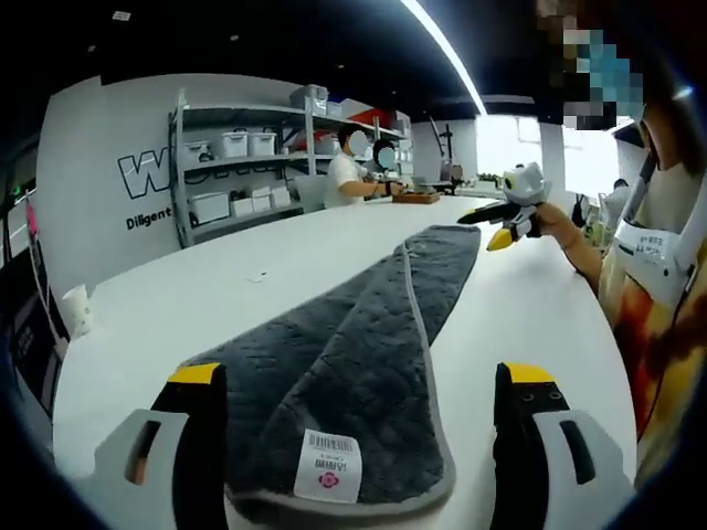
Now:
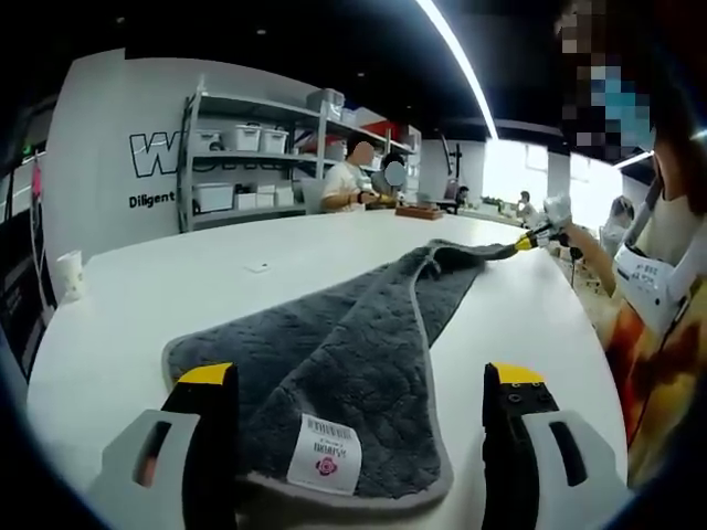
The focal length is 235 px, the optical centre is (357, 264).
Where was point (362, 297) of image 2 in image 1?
[360, 299]
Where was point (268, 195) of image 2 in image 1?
[264, 198]
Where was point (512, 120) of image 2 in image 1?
[499, 95]
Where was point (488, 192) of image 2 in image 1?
[484, 169]
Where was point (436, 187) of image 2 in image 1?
[431, 169]
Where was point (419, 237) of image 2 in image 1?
[416, 225]
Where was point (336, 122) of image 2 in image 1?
[322, 116]
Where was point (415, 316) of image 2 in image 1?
[413, 313]
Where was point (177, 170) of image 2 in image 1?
[170, 186]
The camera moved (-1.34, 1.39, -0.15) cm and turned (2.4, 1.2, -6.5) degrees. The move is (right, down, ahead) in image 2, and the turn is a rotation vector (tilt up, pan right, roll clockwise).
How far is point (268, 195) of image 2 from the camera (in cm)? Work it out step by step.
In image 1: (264, 198)
Lens distortion: too large to triangulate
Depth by eye ≈ 243.6 cm
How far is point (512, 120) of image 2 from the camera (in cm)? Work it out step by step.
In image 1: (499, 95)
Lens distortion: too large to triangulate
Depth by eye ≈ 387.5 cm
